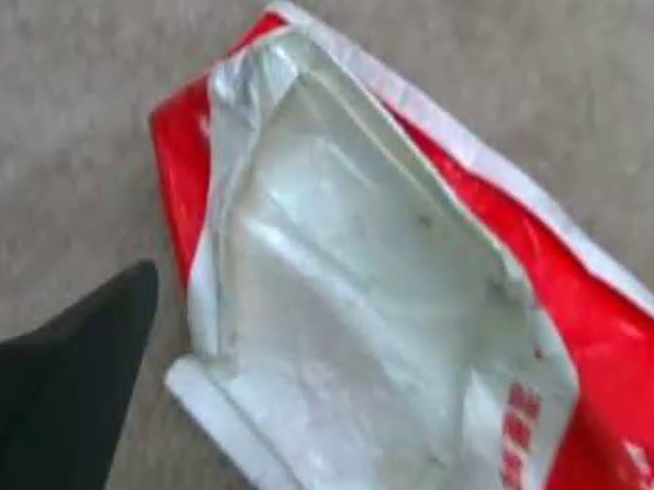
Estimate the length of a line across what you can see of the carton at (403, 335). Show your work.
Real span ~ 10.4 cm
Opposite edges: (247, 478), (552, 201)
Span in the image = sqrt((552 - 247)**2 + (478 - 201)**2) = 412 px
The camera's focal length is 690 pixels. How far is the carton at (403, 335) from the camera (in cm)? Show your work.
Depth = focal length * real span / span in the image = 690 * 10.4 / 412 = 17.4 cm
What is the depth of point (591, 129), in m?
0.243
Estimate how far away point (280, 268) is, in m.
0.172
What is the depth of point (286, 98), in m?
0.163
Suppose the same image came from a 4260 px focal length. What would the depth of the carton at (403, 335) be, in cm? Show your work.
Depth = focal length * real span / span in the image = 4260 * 10.4 / 412 = 107.5 cm
